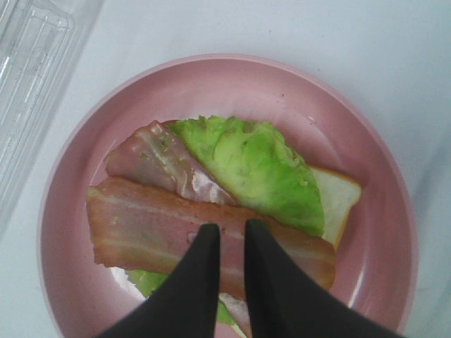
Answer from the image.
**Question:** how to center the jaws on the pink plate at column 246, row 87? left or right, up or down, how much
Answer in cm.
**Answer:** You'd go 1.6 centimeters to the right and 3.5 centimeters up.

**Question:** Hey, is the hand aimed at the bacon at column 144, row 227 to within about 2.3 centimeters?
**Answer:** nope

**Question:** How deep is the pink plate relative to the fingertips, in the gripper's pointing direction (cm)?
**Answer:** The pink plate: 11.4 centimeters.

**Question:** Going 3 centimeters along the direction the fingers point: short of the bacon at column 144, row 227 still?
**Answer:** yep

